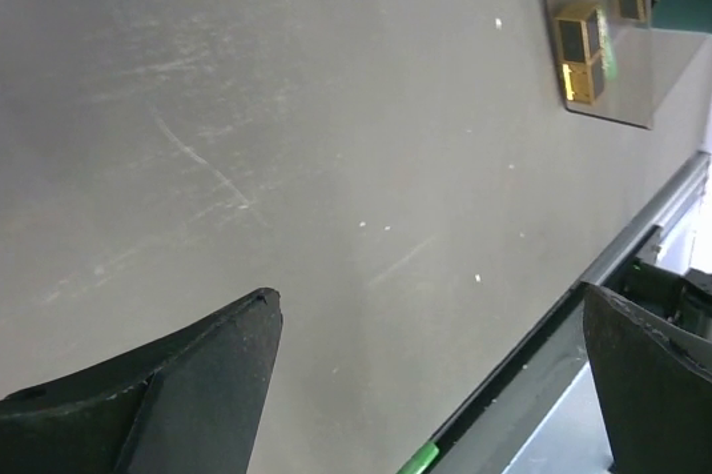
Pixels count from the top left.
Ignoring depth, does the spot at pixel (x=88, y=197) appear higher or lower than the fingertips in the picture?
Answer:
Higher
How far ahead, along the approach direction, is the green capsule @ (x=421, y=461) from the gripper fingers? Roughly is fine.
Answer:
52 millimetres
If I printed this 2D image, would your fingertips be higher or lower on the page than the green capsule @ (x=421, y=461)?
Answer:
Higher
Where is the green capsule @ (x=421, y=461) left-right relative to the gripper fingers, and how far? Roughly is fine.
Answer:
Left by 6 millimetres
